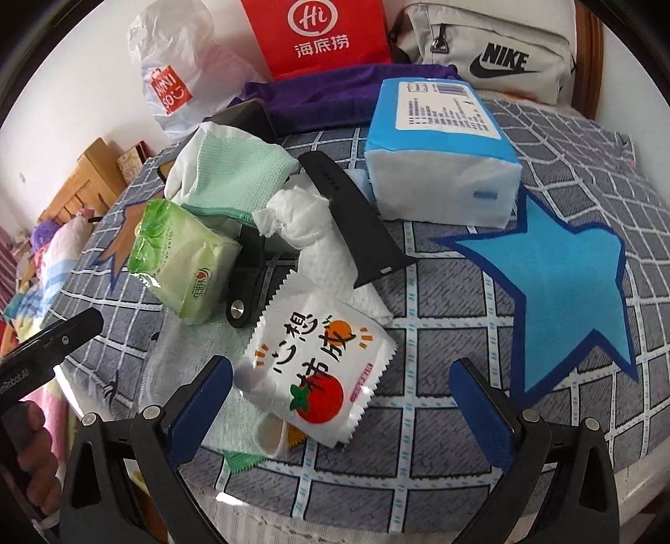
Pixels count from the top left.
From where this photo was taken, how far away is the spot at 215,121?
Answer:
I'd estimate 207 mm.
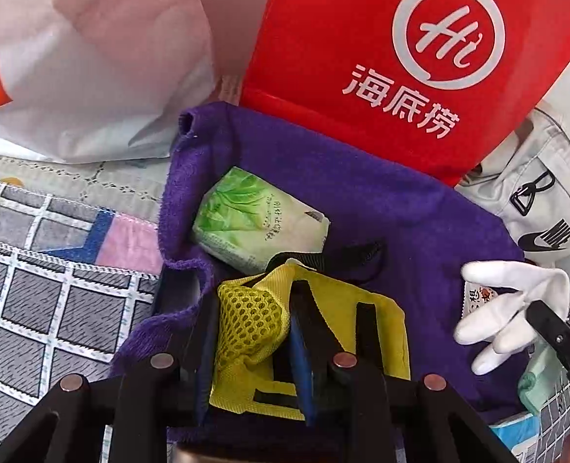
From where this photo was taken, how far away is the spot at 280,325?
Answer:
I'd estimate 104 mm.
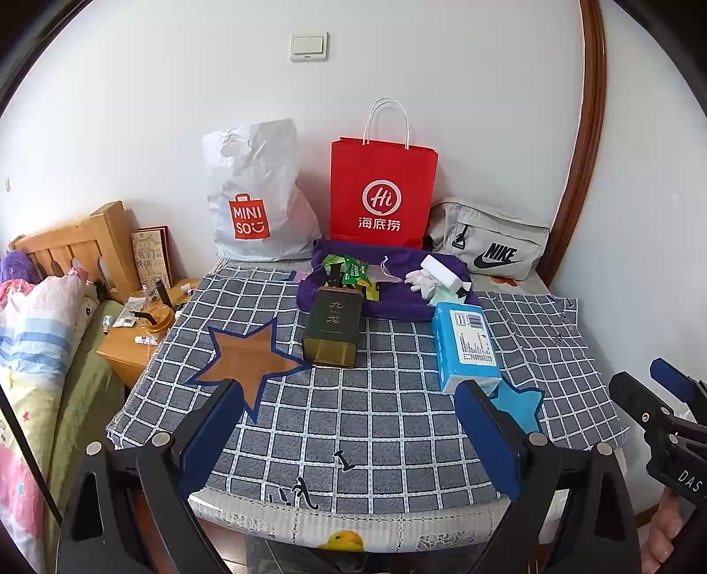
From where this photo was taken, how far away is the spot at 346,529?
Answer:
I'd estimate 235 mm.
